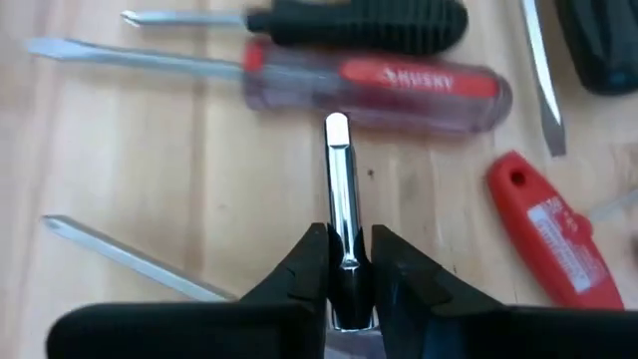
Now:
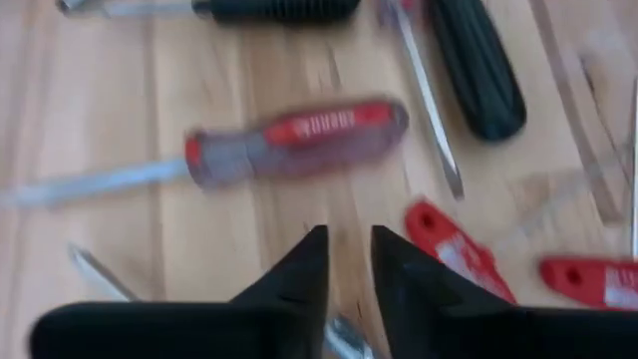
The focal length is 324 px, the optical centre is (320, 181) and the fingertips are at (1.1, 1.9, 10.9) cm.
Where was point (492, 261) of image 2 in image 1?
[590, 233]
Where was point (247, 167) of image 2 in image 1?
[311, 100]
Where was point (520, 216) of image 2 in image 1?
[622, 188]
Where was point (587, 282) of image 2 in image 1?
out of view
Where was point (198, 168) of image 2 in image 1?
[252, 87]
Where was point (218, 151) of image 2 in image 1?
[280, 74]
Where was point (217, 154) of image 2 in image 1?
[278, 77]
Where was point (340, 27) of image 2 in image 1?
out of view
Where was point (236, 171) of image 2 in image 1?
[298, 101]
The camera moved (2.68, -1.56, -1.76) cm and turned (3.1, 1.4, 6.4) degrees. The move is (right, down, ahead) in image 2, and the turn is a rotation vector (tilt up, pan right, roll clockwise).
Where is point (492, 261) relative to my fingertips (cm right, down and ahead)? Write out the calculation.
Match in image 1: (590, 233)
Lens distortion: small
Corrected for the turn = (590, 233) rotated by (-3.1, -1.4, -6.4) degrees = (584, 220)
Parallax in x = 584 − 492 = 92 px
Pixels from centre = 584 − 320 = 264 px
Depth = (focal length × move right − pixels from centre × move ahead) ÷ parallax = (324 × 2.68 − 264 × (-1.76)) ÷ 92 = (868.32 − (-464.64)) ÷ 92 = 1332.96 ÷ 92 = 14.5 cm
Right of the camera = (x − centre x) × depth ÷ focal length = (492 − 320) × 14.5 ÷ 324 = 7.7 cm
Down from the camera = (y − centre y) × depth ÷ focal length = (261 − 181) × 14.5 ÷ 324 = 3.6 cm
From the fingertips = (right, down, depth) − fingertips = (7.7, 3.6, 14.5) − (1.1, 1.9, 10.9) = (6.6, 1.7, 3.6) cm
If I closed now, would that point be between the fingertips? no
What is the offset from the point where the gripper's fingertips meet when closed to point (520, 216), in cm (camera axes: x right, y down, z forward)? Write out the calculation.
Match in image 1: (622, 188)
Lens distortion: small
Corrected for the turn = (622, 188) rotated by (-3.1, -1.4, -6.4) degrees = (607, 173)
Parallax in x = 607 − 520 = 87 px
Pixels from centre = 607 − 320 = 287 px
Depth = (focal length × move right − pixels from centre × move ahead) ÷ parallax = (324 × 2.68 − 287 × (-1.76)) ÷ 87 = (868.32 − (-505.12)) ÷ 87 = 1373.44 ÷ 87 = 15.8 cm
Right of the camera = (x − centre x) × depth ÷ focal length = (520 − 320) × 15.8 ÷ 324 = 9.8 cm
Down from the camera = (y − centre y) × depth ÷ focal length = (216 − 181) × 15.8 ÷ 324 = 1.7 cm
From the fingertips = (right, down, depth) − fingertips = (9.8, 1.7, 15.8) − (1.1, 1.9, 10.9) = (8.7, -0.2, 4.9) cm
If I closed now, would that point be between the fingertips? no
